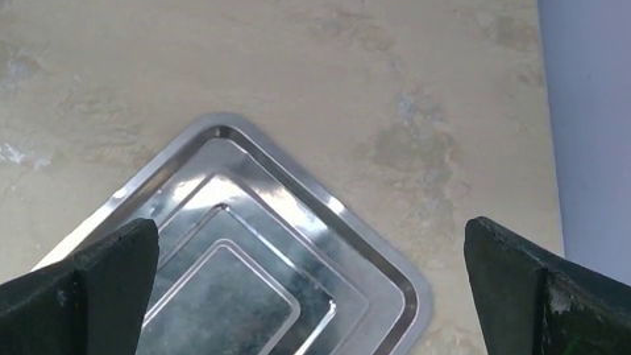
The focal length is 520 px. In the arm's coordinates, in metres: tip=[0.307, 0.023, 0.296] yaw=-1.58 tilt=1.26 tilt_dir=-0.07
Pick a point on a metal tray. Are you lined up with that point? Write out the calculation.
Metal tray: pixel (286, 312)
Going straight down, the gripper lands at: (252, 318)
Error right in the image: about 0.027 m
Error up in the image: about 0.005 m
Image right, in the arm's axes = (cos(yaw), sin(yaw)) = (cos(-1.58), sin(-1.58)) = (-0.009, -1.000)
Image up, in the arm's axes = (-sin(yaw), cos(yaw)) = (1.000, -0.009)
Move = error right * image right + error up * image up = 0.027 * (-0.009, -1.000) + 0.005 * (1.000, -0.009) = (0.005, -0.027) m
Target = tip + move = (0.307, 0.023) + (0.005, -0.027) = (0.312, -0.004) m
Distance to move = sqrt(0.005^2 + (-0.027)^2) = 0.027 m
Lined up (within 0.02 m)? 0.027 >= 0.02, so no
